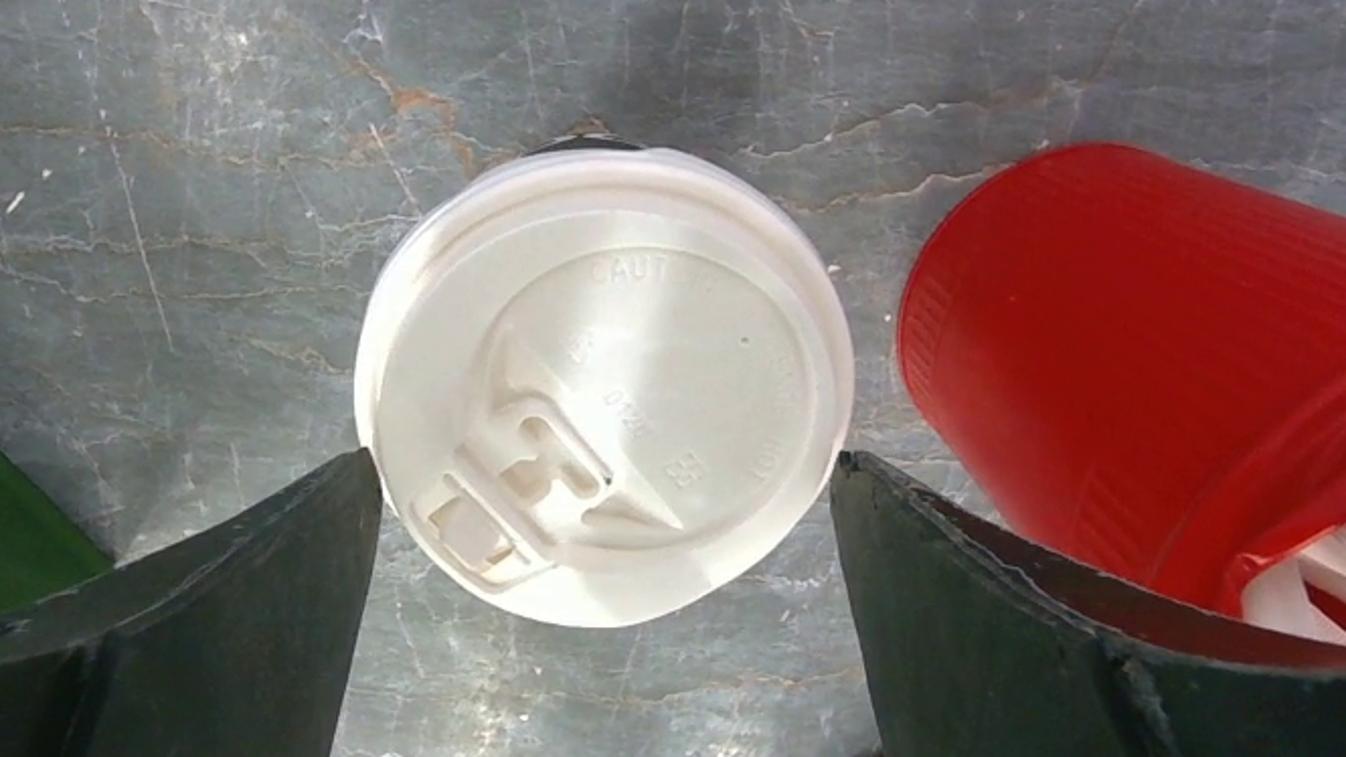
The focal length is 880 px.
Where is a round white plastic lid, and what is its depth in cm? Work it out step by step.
Pixel: (608, 363)
Edge pixels: (398, 516), (808, 244)
Size in the image = √((808 - 398)² + (516 - 244)²) = 492 px
Physical size ≈ 8.1 cm
Distance from the camera = focal length · physical size / size in the image = 880 · 8.1 / 492 = 14.5 cm
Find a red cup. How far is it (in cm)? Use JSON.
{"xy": [1187, 349], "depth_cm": 16.5}
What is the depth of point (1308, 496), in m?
0.133
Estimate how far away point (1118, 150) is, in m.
0.245
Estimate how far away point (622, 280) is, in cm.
13.4
